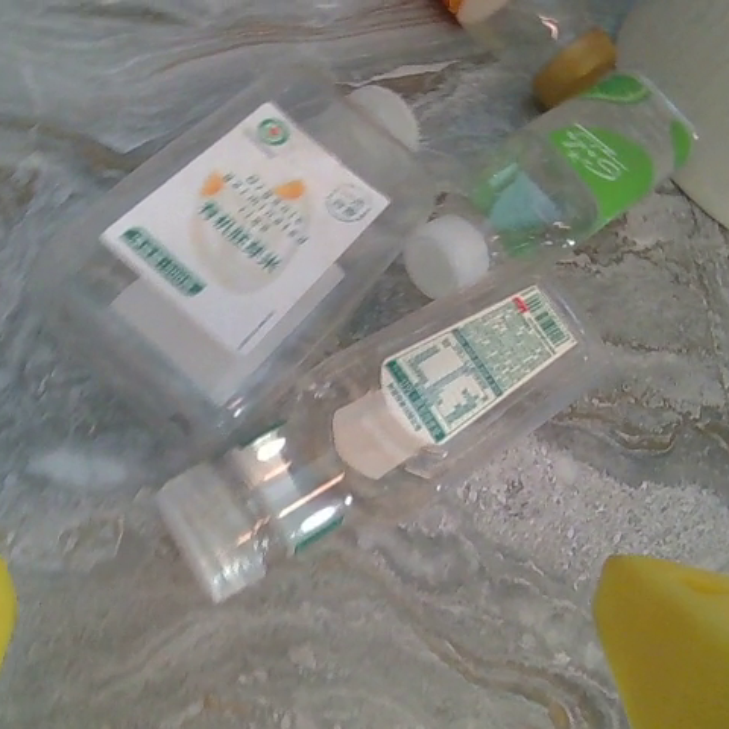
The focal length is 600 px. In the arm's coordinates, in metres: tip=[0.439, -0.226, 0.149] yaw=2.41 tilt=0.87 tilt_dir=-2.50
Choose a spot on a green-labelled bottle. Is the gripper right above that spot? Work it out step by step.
Green-labelled bottle: pixel (591, 152)
Where the gripper would land: (219, 606)
Offset right in the picture ≈ 0.138 m
Offset up in the picture ≈ 0.174 m
Picture right, in the arm's axes = (cos(yaw), sin(yaw)) = (cos(2.41), sin(2.41)) = (-0.744, 0.668)
Picture up, in the arm's axes = (-sin(yaw), cos(yaw)) = (-0.668, -0.744)
Move = offset right × picture right + offset up × picture up = 0.138 × (-0.744, 0.668) + 0.174 × (-0.668, -0.744) = (-0.219, -0.037) m
New position = tip + move = (0.439, -0.226) + (-0.219, -0.037) = (0.220, -0.263) m
Distance to move = √((-0.219)² + (-0.037)²) = 0.222 m
Lined up (within 0.02 m)? 0.222 ≥ 0.02, so no
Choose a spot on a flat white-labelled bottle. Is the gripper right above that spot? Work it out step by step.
Flat white-labelled bottle: pixel (242, 243)
Where the gripper would land: (219, 606)
Offset right in the picture ≈ -0.004 m
Offset up in the picture ≈ 0.112 m
Picture right, in the arm's axes = (cos(yaw), sin(yaw)) = (cos(2.41), sin(2.41)) = (-0.744, 0.668)
Picture up, in the arm's axes = (-sin(yaw), cos(yaw)) = (-0.668, -0.744)
Move = offset right × picture right + offset up × picture up = -0.004 × (-0.744, 0.668) + 0.112 × (-0.668, -0.744) = (-0.072, -0.086) m
New position = tip + move = (0.439, -0.226) + (-0.072, -0.086) = (0.367, -0.312) m
Distance to move = √((-0.072)² + (-0.086)²) = 0.112 m
Lined up (within 0.02 m)? 0.112 ≥ 0.02, so no
